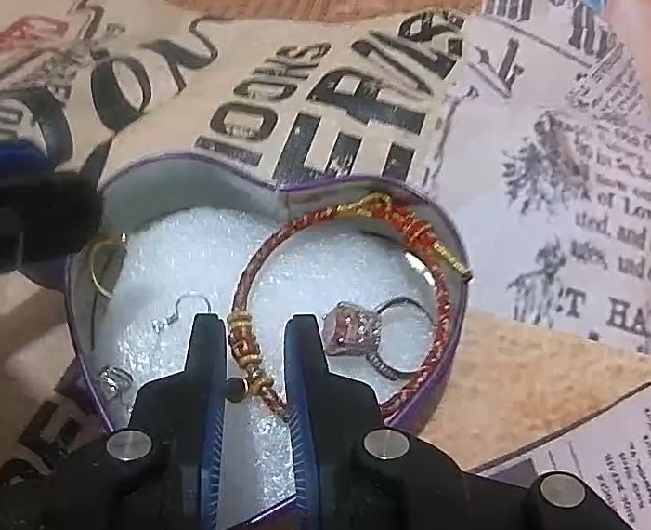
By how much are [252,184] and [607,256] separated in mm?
115

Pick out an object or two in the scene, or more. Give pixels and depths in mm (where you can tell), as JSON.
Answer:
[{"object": "purple heart-shaped tin", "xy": [112, 189]}, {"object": "pink stone", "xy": [354, 326], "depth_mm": 137}]

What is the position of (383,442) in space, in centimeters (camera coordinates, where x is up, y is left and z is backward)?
(-2.6, -0.9, -8.2)

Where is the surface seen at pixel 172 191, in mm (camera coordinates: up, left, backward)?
(20, 42, -152)

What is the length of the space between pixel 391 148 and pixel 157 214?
0.260ft

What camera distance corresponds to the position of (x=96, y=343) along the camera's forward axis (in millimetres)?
131

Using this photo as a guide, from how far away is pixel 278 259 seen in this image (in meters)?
0.15

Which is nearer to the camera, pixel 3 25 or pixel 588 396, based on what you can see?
pixel 588 396

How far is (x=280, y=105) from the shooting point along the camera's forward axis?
0.19 m

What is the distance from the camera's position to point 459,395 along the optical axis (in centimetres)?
15.3

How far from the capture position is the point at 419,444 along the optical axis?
3.22 inches

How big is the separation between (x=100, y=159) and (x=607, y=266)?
17.2 cm

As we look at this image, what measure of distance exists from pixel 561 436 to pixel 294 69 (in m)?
0.16

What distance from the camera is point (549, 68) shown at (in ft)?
0.95

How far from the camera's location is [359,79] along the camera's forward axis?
199 millimetres

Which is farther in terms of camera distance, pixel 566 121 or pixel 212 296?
pixel 566 121

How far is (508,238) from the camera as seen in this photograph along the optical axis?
17.3cm

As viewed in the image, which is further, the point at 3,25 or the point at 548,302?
the point at 3,25
